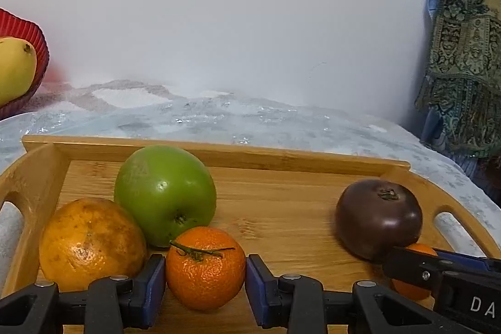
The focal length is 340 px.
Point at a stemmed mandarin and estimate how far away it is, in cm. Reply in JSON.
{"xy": [205, 267], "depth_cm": 14.1}
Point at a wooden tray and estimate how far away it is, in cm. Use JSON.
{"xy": [300, 207], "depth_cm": 26.7}
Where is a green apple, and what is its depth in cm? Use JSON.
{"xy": [164, 195], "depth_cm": 18.1}
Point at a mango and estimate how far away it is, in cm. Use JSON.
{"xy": [5, 74], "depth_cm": 31.7}
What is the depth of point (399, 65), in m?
0.62
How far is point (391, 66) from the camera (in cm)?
62.0
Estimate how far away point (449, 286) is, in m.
0.12
